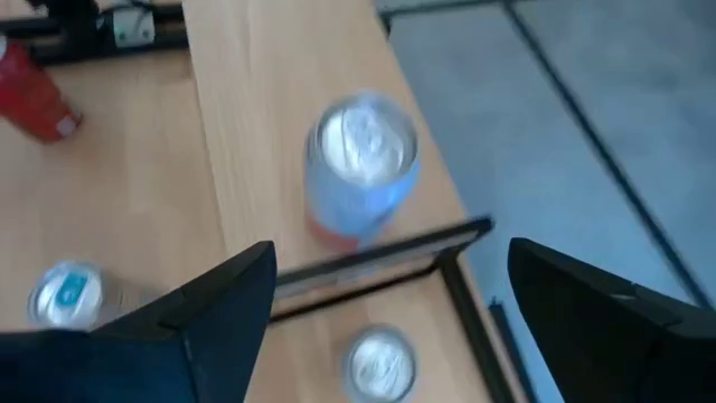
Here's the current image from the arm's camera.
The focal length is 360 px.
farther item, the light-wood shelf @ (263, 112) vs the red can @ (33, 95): red can
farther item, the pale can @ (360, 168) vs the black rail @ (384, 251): black rail
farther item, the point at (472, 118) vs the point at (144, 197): point at (472, 118)
